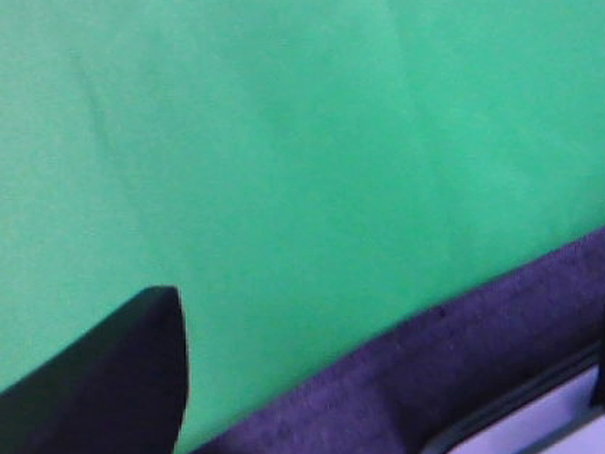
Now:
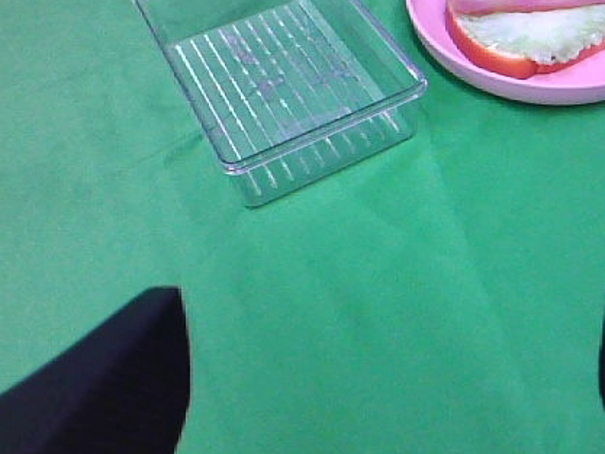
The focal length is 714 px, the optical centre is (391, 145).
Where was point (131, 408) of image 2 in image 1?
on the gripper
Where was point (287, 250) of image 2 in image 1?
[203, 35]
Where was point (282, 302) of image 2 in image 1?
[197, 95]
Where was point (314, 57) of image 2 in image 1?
out of view
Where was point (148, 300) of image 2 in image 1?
on the gripper
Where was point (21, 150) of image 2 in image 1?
out of view
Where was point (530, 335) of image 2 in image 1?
[453, 145]
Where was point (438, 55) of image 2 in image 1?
out of view
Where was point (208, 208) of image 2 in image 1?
out of view
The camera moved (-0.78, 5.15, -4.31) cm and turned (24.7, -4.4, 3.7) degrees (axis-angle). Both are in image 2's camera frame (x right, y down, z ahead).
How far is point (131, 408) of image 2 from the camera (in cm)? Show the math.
In image 1: it moves with the camera, so can't triangulate
Depth by eye ≈ 9.6 cm
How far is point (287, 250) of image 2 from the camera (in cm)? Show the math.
In image 1: (203, 35)
Lens distortion: small
With the camera's turn undone = (203, 35) rotated by (-24.7, 4.4, -3.7) degrees = (260, 359)
Parallax in y = 359 - 250 = 109 px
Pixels from centre = 359 - 145 = 214 px
Depth = (focal length × move down - pixels from centre × move ahead) / parallax = (714 × 5.15 - 214 × (-4.31)) / 109 = (3677.1 - (-922.34)) / 109 = 4599.44 / 109 = 42.2 cm
